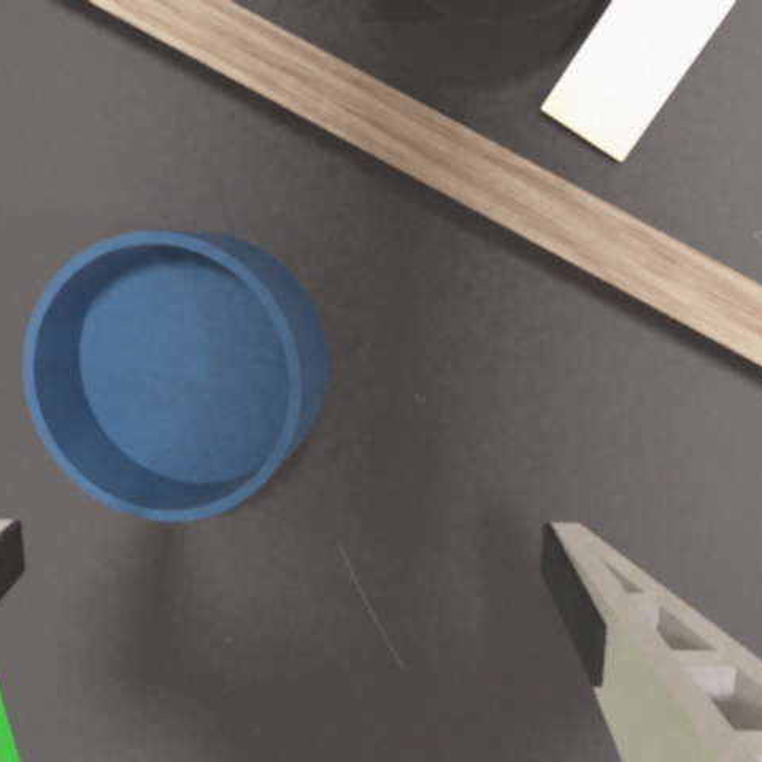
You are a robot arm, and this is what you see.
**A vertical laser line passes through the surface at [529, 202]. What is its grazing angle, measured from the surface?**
90 deg

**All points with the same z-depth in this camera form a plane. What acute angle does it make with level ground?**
13 deg

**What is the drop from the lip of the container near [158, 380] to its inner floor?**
19 millimeters

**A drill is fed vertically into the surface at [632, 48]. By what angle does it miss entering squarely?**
0 deg

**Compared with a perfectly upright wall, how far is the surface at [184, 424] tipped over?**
90 deg

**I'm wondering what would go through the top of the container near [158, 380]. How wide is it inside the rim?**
55 millimeters

